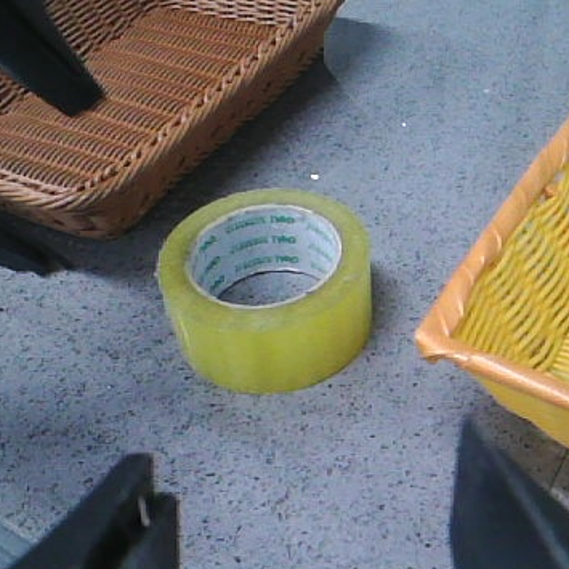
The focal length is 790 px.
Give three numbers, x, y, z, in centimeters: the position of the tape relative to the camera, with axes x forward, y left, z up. (37.8, 0.3, -2.6)
